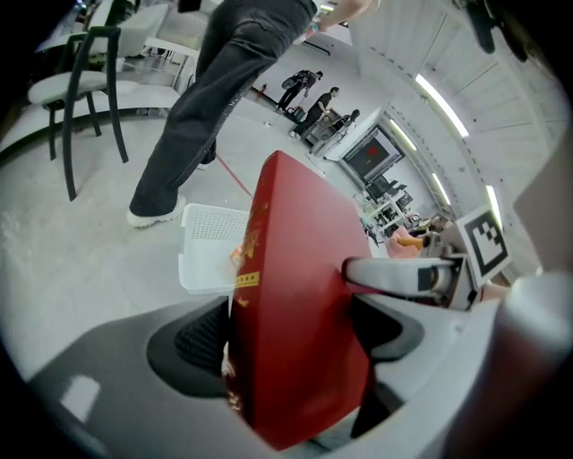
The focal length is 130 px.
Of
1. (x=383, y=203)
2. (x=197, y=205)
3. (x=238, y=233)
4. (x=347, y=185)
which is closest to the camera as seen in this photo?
(x=197, y=205)

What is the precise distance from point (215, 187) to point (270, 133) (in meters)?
1.97

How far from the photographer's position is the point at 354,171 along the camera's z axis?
5.94m

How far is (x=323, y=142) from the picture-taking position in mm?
3121

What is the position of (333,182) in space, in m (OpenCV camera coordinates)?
(0.877, -0.983, 2.701)

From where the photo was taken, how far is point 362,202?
12.494 ft

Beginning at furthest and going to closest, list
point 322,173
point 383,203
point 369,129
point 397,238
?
1. point 369,129
2. point 383,203
3. point 322,173
4. point 397,238

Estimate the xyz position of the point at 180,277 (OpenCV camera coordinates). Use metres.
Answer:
(-0.254, 0.110, 0.247)

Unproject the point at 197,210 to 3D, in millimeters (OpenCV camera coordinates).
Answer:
(-303, -61, 381)

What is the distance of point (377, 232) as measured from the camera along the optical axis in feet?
9.65

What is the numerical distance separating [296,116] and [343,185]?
2570 millimetres

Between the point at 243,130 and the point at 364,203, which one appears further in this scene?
the point at 364,203

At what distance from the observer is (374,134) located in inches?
188.23

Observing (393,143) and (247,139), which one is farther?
(393,143)

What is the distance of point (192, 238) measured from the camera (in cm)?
47.4

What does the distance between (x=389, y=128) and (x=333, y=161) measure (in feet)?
8.79

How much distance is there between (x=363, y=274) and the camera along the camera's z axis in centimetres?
10.5

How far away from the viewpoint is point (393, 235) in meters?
1.73

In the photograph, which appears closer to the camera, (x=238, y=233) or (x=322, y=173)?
(x=238, y=233)

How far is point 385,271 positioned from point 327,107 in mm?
4734

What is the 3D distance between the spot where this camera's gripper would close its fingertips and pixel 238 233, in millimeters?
517

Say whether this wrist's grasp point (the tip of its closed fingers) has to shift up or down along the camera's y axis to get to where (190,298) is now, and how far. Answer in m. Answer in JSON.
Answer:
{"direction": "down", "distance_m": 0.193}

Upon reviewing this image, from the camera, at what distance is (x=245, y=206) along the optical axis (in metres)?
0.80

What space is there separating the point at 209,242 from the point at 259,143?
4.769ft

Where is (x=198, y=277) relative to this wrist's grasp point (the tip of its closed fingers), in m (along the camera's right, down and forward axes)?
(-0.356, 0.127, 0.320)

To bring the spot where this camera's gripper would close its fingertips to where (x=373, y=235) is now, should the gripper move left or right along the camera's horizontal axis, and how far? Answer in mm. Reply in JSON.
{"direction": "right", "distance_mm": 1223}

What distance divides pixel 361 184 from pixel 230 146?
244.91 inches
